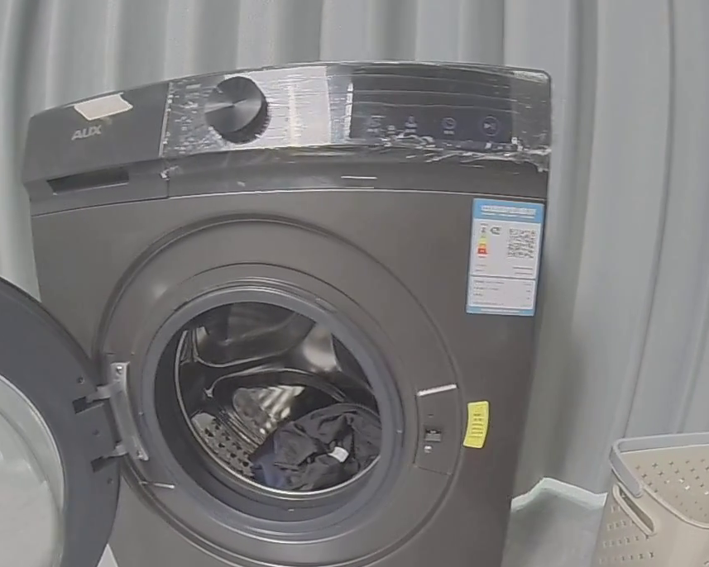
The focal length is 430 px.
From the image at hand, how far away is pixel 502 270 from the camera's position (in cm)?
40.3

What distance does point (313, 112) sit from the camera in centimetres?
40.9

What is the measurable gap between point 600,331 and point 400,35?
82.1cm

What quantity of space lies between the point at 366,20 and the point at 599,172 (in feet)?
2.013

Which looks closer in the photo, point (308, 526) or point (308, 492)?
point (308, 526)

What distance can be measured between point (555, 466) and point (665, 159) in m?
0.839

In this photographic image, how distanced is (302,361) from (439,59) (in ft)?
2.263

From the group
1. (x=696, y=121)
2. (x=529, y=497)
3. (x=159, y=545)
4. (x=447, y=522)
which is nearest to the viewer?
(x=447, y=522)

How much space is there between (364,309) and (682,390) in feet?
3.109

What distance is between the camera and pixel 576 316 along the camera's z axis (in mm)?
978

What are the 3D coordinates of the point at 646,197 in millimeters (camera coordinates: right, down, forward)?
(646, -224, 850)

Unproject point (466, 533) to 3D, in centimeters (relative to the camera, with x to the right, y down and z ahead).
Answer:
(13.1, 30.0, 44.7)

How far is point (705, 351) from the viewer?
0.897 meters

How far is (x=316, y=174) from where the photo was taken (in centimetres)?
41.8

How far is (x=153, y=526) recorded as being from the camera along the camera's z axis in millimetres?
521

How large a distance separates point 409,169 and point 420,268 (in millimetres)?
93

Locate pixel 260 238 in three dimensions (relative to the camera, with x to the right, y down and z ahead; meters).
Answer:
(-0.096, -0.047, 0.448)

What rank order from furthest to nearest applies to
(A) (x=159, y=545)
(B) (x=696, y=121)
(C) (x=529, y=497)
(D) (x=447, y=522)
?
(C) (x=529, y=497)
(B) (x=696, y=121)
(A) (x=159, y=545)
(D) (x=447, y=522)

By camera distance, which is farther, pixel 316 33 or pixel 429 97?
pixel 316 33

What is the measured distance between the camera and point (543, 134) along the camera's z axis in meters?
0.373

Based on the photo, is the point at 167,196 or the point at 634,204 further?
the point at 634,204

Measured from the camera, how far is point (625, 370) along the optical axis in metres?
0.897

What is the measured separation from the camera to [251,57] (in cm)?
94.1
